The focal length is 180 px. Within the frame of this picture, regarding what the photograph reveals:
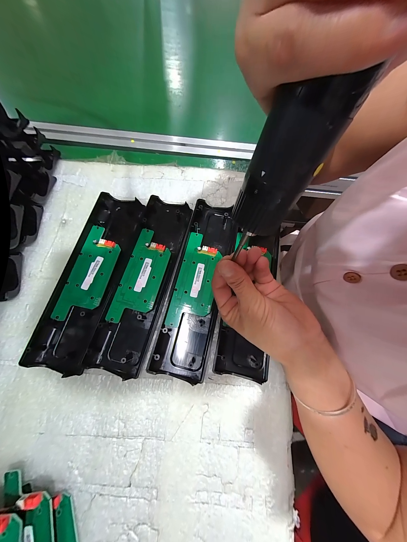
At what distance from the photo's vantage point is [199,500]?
7.39 inches

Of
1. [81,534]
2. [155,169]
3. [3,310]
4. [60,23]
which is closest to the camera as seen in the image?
[81,534]

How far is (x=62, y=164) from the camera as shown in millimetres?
313

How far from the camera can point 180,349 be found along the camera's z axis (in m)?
0.228

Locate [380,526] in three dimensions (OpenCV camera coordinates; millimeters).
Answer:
(155, 224, 155)

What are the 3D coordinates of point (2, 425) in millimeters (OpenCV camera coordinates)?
(-229, 177, 202)

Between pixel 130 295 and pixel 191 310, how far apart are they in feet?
0.280

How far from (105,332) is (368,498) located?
0.311 meters

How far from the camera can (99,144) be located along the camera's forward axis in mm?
338

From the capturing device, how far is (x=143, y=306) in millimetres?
235

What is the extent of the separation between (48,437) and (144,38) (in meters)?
1.095

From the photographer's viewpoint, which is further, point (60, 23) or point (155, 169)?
point (60, 23)

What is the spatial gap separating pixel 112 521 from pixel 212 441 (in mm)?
121

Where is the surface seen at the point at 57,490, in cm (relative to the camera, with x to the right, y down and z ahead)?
(-15.4, 23.1, 18.7)

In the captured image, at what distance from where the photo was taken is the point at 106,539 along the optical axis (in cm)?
17.6

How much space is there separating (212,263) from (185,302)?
0.218ft

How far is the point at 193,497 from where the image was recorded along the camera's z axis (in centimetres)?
18.8

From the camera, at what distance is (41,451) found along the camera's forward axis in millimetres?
198

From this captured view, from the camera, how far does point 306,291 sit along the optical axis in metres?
0.242

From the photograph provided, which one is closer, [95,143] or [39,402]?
[39,402]

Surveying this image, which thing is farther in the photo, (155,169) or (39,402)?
(155,169)

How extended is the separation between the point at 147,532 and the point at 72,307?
252 millimetres

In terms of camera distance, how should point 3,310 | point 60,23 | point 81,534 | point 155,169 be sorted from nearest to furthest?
1. point 81,534
2. point 3,310
3. point 155,169
4. point 60,23
